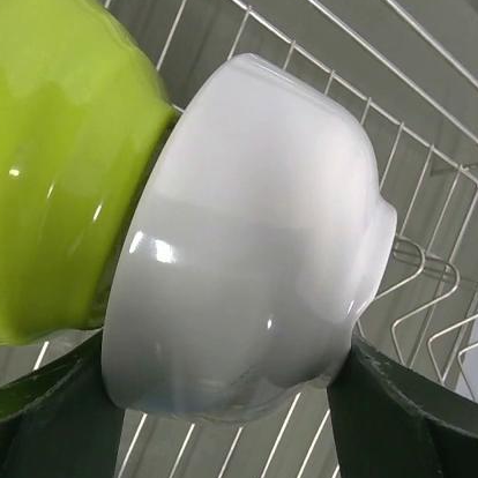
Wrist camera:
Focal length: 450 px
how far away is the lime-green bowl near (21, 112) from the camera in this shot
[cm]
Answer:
8.2cm.
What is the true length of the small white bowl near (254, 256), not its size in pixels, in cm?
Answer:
Looks like 8.8cm.
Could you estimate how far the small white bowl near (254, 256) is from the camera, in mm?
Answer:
Depth: 97mm.
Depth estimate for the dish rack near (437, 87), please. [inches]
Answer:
It's 12.4in away.
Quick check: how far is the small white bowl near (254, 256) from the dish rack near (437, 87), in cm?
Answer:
Around 28.6cm, point to point.
